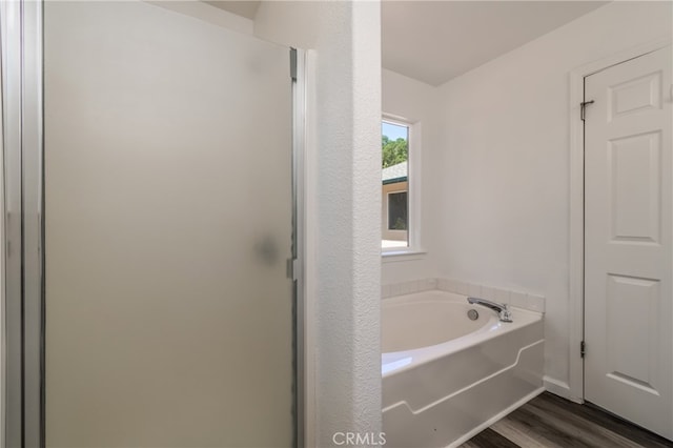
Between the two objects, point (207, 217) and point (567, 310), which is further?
point (567, 310)

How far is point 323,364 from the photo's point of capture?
1.05 metres

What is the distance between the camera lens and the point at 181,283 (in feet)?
2.94

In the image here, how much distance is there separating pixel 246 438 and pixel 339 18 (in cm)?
142

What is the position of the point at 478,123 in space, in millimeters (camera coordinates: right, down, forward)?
(1142, -805, 2338)

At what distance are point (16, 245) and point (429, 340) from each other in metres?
2.42

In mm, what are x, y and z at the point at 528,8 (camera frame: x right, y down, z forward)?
(1112, -1246, 1690)

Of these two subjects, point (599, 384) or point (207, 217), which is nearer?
point (207, 217)

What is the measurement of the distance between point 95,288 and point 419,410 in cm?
136

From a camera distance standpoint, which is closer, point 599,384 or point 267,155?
point 267,155

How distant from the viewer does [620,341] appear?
5.31 ft

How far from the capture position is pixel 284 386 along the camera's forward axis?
107cm

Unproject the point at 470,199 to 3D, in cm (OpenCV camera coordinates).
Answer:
(111, -20, 241)

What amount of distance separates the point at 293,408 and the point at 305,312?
36 centimetres

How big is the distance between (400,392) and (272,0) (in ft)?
6.55

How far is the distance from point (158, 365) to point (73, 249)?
1.32ft

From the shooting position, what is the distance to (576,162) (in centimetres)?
178

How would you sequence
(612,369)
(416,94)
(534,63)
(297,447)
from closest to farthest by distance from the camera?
1. (297,447)
2. (612,369)
3. (534,63)
4. (416,94)

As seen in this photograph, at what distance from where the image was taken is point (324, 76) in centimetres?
102

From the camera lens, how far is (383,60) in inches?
87.7

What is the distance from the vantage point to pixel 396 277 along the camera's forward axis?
2.46 metres

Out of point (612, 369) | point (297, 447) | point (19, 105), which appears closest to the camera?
point (19, 105)

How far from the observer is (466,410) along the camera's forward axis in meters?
1.52
